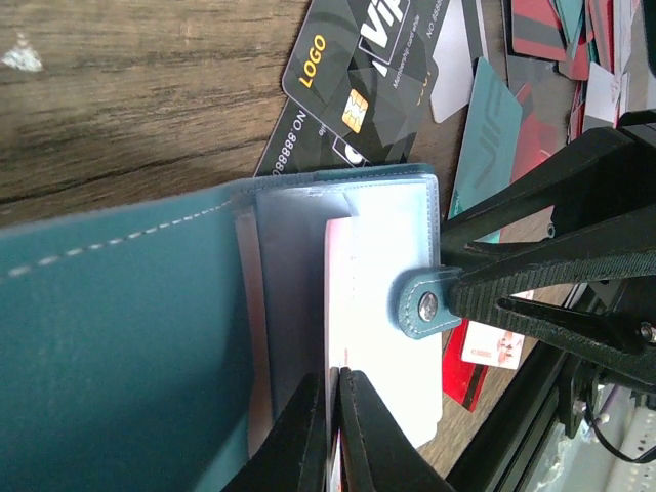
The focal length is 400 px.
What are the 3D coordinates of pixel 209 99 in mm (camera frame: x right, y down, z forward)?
(-28, -34, 90)

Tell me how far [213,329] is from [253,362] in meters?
0.016

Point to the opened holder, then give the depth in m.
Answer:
[123, 338], 0.077 m

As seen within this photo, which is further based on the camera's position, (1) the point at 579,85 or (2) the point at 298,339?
(1) the point at 579,85

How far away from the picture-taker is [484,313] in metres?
0.135

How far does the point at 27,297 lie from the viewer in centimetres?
6.6

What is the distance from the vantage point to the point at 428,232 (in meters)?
0.133

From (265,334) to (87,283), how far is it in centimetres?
4.4

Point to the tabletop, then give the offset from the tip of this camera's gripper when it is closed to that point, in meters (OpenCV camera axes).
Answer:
[133, 92], offset (-0.040, -0.066, -0.016)

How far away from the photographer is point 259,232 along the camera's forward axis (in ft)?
0.324

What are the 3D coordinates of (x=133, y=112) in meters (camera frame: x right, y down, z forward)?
(-0.040, -0.027, 0.079)

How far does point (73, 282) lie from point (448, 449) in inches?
7.41

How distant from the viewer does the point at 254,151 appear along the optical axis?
0.100 meters

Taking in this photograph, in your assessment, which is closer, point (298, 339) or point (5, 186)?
point (5, 186)

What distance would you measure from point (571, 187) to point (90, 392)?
0.161m

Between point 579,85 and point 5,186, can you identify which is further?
point 579,85

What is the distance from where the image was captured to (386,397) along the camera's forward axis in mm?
127

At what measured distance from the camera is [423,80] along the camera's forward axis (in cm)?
14.7

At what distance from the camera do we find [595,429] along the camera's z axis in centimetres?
38.9
